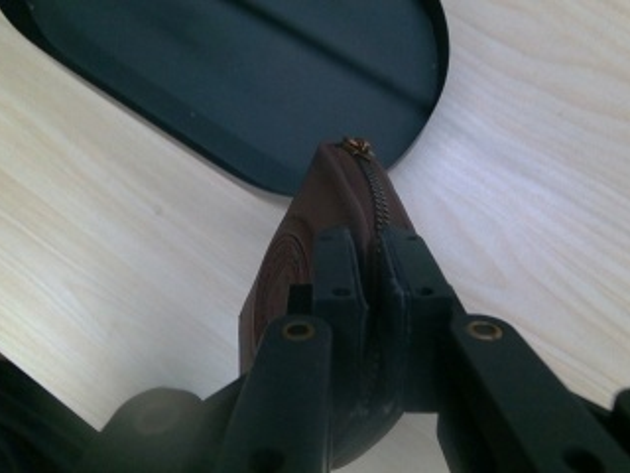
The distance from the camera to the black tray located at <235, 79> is 0.268 m.
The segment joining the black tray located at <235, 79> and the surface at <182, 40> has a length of 0.044 m.
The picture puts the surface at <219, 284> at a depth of 0.279 m.
